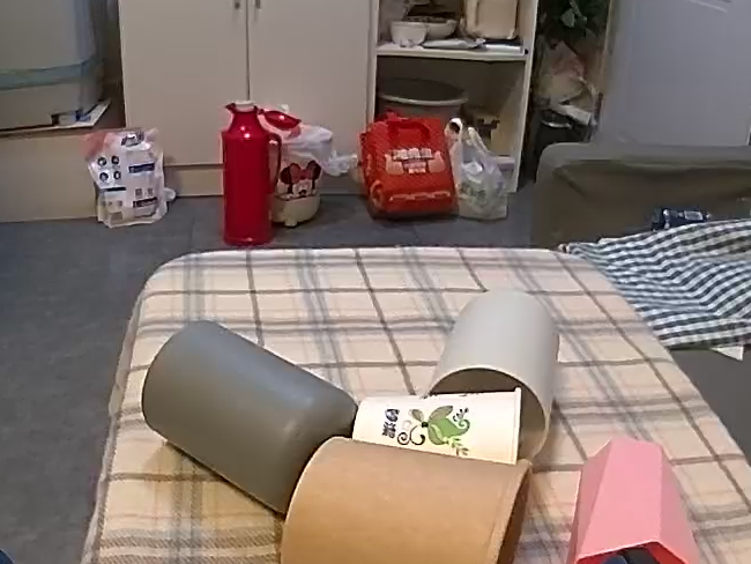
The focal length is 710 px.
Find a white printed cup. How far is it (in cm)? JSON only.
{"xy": [440, 427], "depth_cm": 33.3}
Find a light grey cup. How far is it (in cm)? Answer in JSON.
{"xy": [498, 357], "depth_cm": 36.9}
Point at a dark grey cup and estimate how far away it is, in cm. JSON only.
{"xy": [244, 415], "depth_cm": 33.7}
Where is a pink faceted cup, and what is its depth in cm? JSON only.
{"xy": [631, 519], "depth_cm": 28.0}
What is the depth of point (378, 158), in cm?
185.9
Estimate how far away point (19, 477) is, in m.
1.08
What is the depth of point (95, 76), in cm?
186.0
